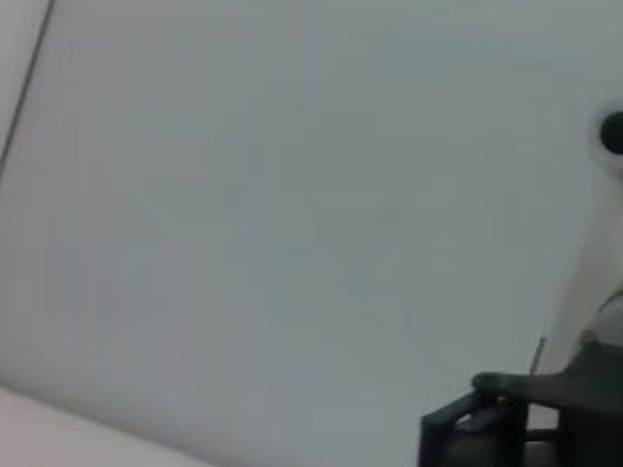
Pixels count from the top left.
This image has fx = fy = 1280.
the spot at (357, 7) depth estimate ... 34.6 in
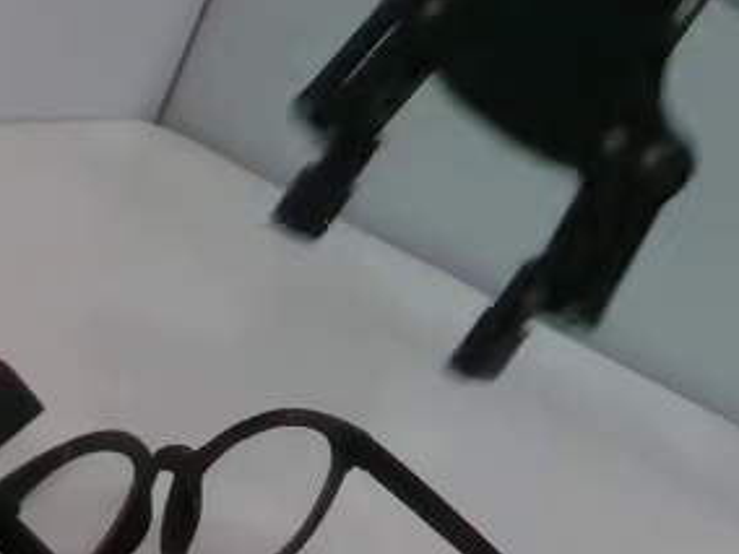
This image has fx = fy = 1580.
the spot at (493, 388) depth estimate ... 29.0 in
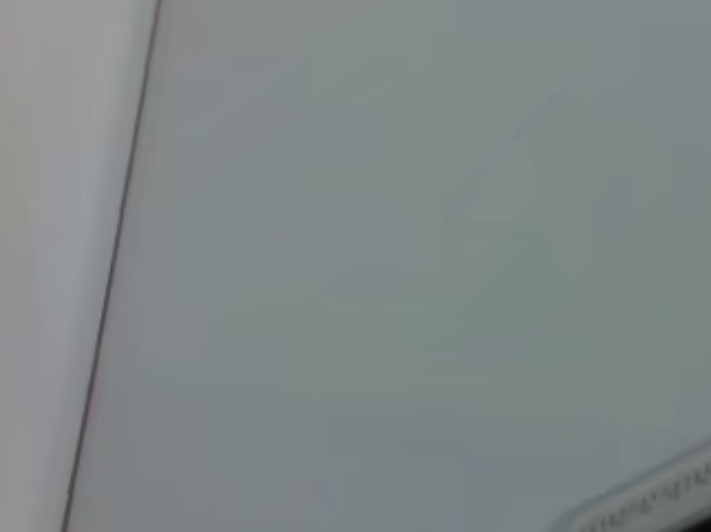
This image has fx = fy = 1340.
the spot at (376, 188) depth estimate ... 31.6 in
